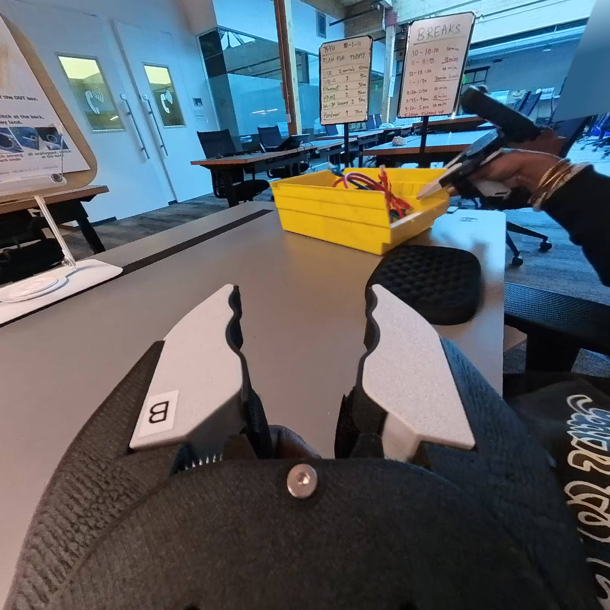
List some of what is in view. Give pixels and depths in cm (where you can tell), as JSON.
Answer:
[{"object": "bin", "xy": [330, 214], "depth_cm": 46.0}, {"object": "grey table", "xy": [198, 297]}, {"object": "sign board", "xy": [33, 115], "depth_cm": 38.0}]

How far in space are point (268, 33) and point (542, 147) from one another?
5646 millimetres

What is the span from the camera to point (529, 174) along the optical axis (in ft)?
1.281

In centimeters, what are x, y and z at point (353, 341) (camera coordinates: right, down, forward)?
(5.0, 3.7, 26.3)

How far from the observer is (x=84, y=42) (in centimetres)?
331.2

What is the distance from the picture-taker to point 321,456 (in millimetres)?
173

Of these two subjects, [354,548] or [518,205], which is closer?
[354,548]

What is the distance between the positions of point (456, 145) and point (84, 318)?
1759 millimetres

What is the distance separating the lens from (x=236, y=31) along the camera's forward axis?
4.319m

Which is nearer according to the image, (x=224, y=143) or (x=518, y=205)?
(x=518, y=205)

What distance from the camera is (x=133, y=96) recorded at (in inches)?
152.73

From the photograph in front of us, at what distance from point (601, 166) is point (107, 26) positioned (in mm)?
6845

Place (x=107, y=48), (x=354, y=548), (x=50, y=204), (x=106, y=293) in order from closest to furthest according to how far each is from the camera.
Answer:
(x=354, y=548), (x=106, y=293), (x=50, y=204), (x=107, y=48)

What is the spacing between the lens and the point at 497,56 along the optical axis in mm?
4787

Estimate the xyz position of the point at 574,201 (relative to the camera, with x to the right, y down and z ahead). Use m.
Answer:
(0.374, -0.144, 0.356)

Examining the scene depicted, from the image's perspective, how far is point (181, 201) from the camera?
4.877 metres

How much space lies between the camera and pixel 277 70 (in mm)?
4974

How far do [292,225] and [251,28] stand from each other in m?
6.183
